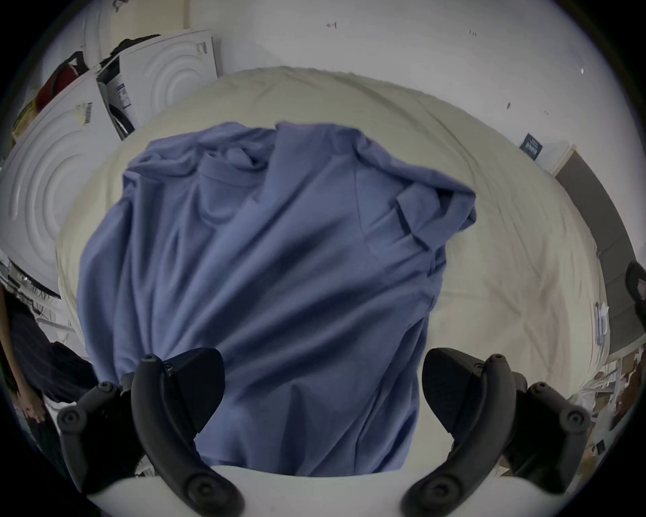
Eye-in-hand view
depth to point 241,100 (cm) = 21.9
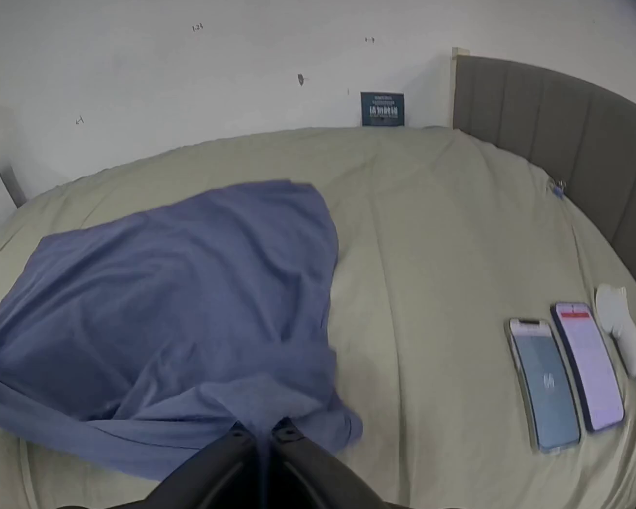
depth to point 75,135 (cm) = 87.9
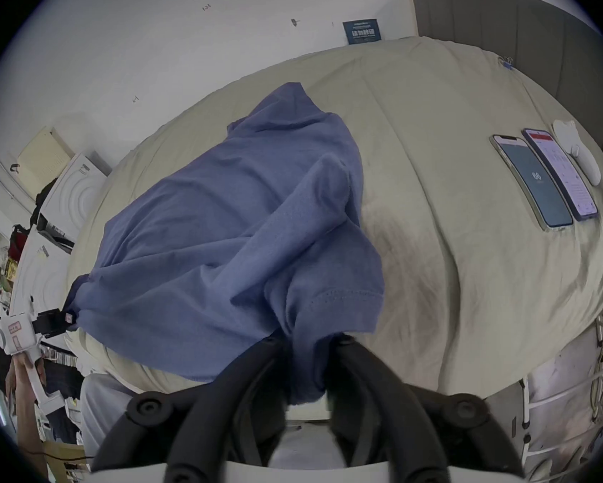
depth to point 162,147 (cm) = 51.7
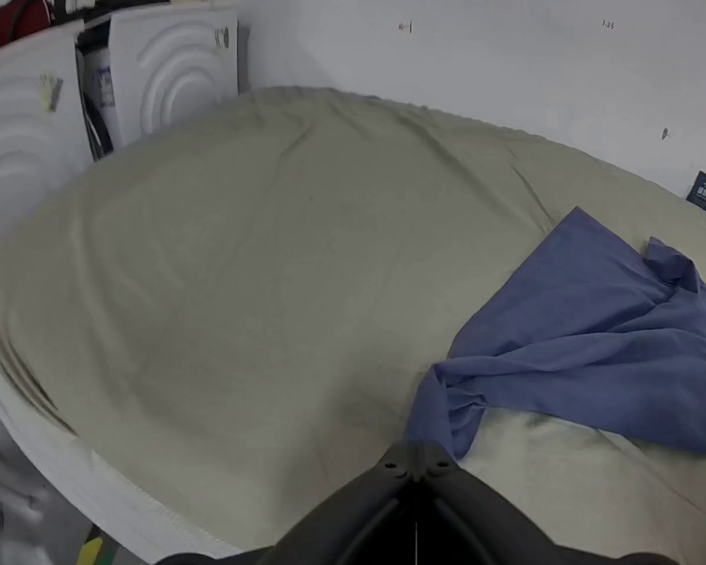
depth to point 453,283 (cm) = 28.9
